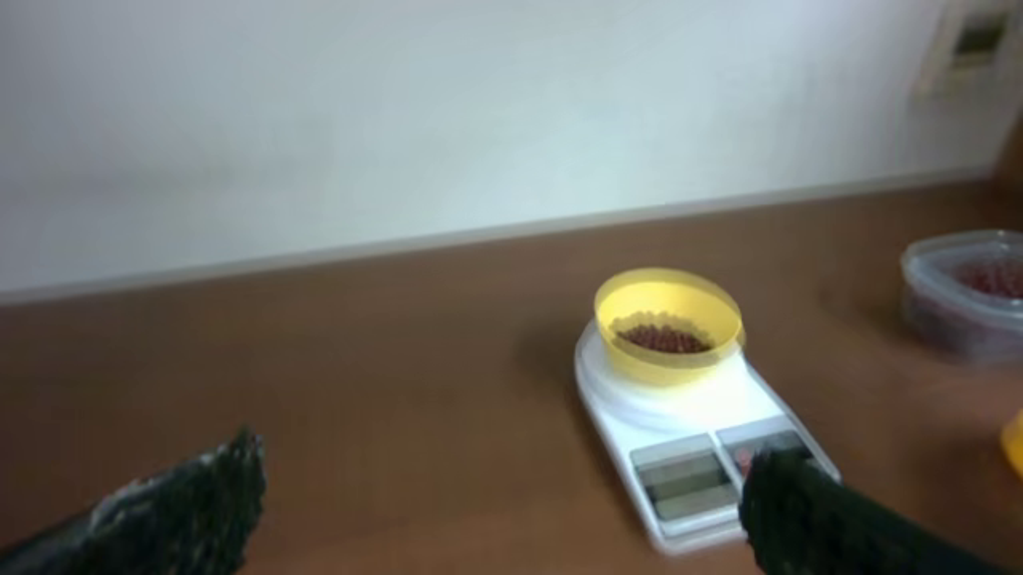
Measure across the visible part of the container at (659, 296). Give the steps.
True span ≈ 11.8 cm
Edges: (598, 327), (740, 327)
Span in pixels = 740 - 598 = 142 px
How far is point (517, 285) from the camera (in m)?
0.636
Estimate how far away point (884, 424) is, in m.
0.446
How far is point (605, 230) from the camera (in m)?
0.755
